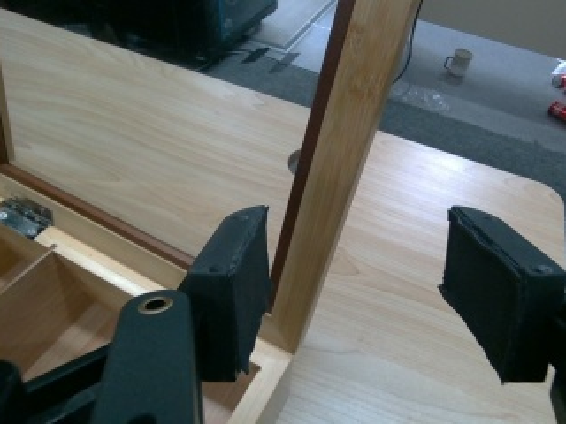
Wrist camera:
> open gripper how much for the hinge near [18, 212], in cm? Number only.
2
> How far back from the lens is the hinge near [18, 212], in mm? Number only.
229
